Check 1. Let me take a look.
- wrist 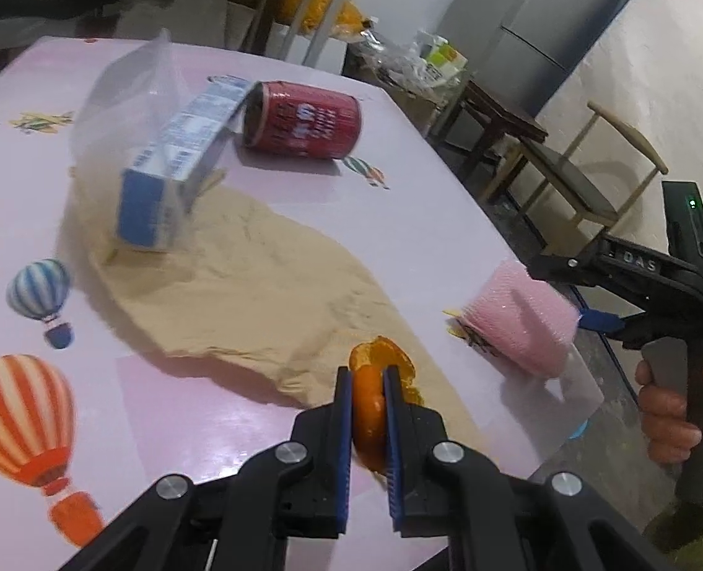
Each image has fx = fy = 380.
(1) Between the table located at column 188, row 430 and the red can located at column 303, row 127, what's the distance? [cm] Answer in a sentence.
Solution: The 3D distance between the table located at column 188, row 430 and the red can located at column 303, row 127 comes to 24.9 centimetres.
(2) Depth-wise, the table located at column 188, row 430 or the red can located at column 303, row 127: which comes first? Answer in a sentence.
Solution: Of the table located at column 188, row 430 and the red can located at column 303, row 127, the shallower in depth is the table.
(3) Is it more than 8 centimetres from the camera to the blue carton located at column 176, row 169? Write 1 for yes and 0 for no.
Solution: 1
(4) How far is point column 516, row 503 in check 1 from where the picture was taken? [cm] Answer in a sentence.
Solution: The distance between the lens and point column 516, row 503 in check 1 is 6.4 centimetres.
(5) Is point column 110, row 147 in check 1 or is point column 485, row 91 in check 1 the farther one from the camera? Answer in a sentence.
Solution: As for point column 110, row 147 in check 1 and point column 485, row 91 in check 1, the farther away is point column 485, row 91 in check 1.
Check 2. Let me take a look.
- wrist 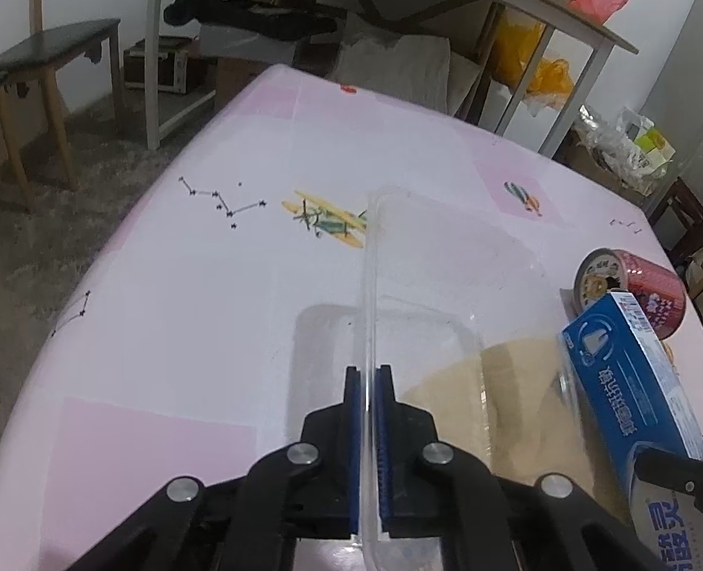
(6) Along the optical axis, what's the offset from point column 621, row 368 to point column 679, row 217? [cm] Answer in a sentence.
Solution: With point column 621, row 368 set to zero depth, point column 679, row 217 sits at 93.8 centimetres.
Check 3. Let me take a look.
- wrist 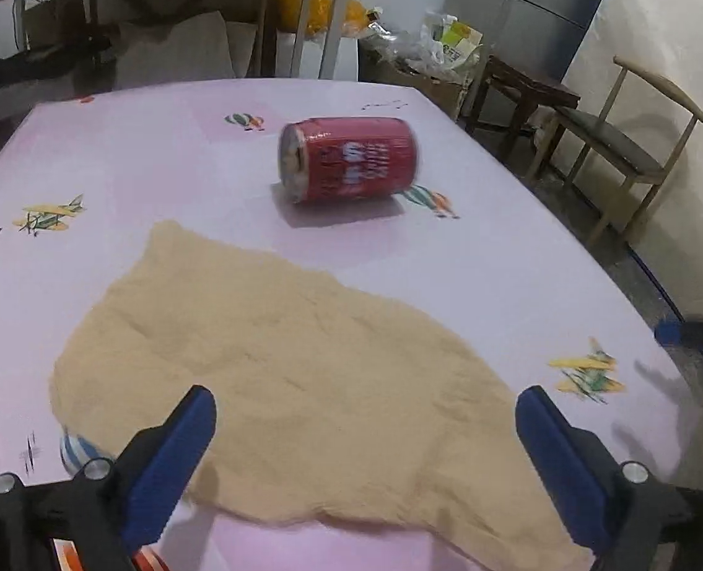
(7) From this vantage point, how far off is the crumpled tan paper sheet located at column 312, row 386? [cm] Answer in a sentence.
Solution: Seen from the camera, the crumpled tan paper sheet located at column 312, row 386 lies at a depth of 18.6 centimetres.
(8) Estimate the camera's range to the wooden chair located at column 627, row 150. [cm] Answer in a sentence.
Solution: The wooden chair located at column 627, row 150 appears at a camera distance of 96.8 centimetres.
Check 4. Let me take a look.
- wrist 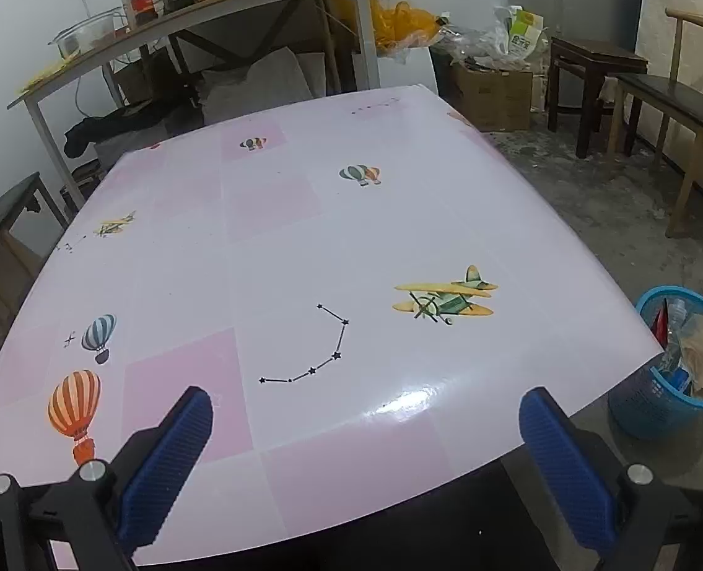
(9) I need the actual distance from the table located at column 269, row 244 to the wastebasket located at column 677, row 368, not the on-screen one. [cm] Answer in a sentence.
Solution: The 3D distance between the table located at column 269, row 244 and the wastebasket located at column 677, row 368 comes to 68.4 centimetres.
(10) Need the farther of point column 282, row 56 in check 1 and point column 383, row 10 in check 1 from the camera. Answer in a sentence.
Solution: For point column 282, row 56 in check 1 versus point column 383, row 10 in check 1, the deeper object is point column 383, row 10 in check 1.
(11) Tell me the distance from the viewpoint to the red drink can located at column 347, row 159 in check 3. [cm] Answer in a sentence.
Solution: The range from the camera to the red drink can located at column 347, row 159 in check 3 is 25.6 centimetres.
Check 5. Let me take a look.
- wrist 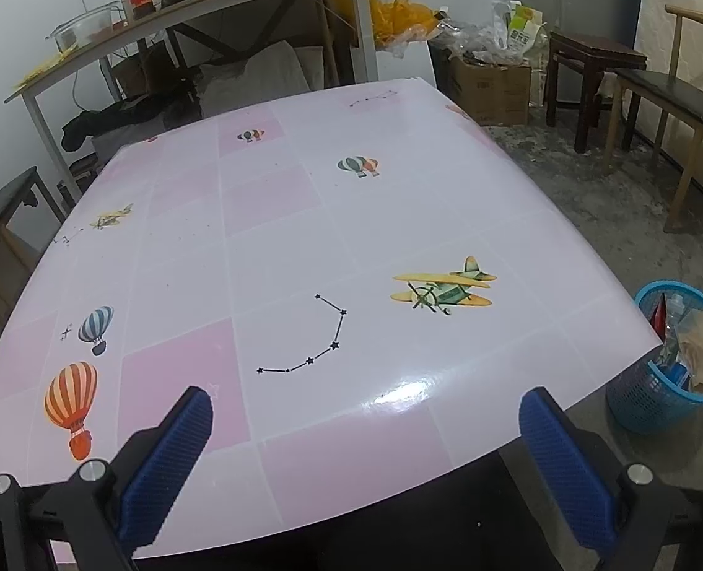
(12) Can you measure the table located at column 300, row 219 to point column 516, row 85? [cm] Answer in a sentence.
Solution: Between the table located at column 300, row 219 and point column 516, row 85, the distance is 146.8 centimetres.
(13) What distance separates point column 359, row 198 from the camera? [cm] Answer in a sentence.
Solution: Point column 359, row 198 has a depth from the camera of 34.7 centimetres.
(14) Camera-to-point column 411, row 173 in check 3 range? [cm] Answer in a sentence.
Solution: In camera coordinates, point column 411, row 173 in check 3 has a depth of 28.5 centimetres.
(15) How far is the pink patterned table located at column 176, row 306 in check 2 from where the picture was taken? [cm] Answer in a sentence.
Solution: The photo places the pink patterned table located at column 176, row 306 in check 2 at a depth of 19.8 centimetres.
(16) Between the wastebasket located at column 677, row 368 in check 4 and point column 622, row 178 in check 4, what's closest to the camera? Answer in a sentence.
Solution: Between point column 622, row 178 in check 4 and the wastebasket located at column 677, row 368 in check 4, the nearer to the camera turns out to be the wastebasket located at column 677, row 368 in check 4.
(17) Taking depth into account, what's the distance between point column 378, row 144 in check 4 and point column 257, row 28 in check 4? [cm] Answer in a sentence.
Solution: Measured point to point, point column 378, row 144 in check 4 and point column 257, row 28 in check 4 are 170.2 centimetres apart.
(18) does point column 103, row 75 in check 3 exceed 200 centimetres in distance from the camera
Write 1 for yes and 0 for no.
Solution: 0
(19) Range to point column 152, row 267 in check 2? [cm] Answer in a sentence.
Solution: The distance from the camera to point column 152, row 267 in check 2 is 21.1 centimetres.
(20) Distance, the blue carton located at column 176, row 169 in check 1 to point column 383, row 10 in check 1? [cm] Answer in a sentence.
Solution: The estimated distance from point column 383, row 10 in check 1 to the blue carton located at column 176, row 169 in check 1 is 230.3 centimetres.
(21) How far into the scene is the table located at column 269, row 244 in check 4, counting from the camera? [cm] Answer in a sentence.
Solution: The range from the camera to the table located at column 269, row 244 in check 4 is 32.9 centimetres.
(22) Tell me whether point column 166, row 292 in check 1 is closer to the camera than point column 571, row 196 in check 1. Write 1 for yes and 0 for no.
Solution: 1
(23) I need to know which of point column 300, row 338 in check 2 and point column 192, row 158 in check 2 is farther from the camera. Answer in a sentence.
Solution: Out of point column 300, row 338 in check 2 and point column 192, row 158 in check 2, the one further from the camera is point column 192, row 158 in check 2.
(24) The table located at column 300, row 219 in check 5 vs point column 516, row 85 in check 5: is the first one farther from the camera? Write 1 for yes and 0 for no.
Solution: 0
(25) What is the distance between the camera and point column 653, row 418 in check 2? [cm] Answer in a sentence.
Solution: Along the camera's viewing axis, point column 653, row 418 in check 2 is 13.3 centimetres out.
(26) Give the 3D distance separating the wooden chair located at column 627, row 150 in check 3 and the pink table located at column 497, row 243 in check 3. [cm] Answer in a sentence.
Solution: distance from the wooden chair located at column 627, row 150 in check 3 to the pink table located at column 497, row 243 in check 3 is roughly 111.3 centimetres
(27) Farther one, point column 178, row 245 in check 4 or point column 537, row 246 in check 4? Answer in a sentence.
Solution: Comparing point column 537, row 246 in check 4 and point column 178, row 245 in check 4, the more distant object is point column 178, row 245 in check 4.
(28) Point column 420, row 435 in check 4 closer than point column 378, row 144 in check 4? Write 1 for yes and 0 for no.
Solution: 1
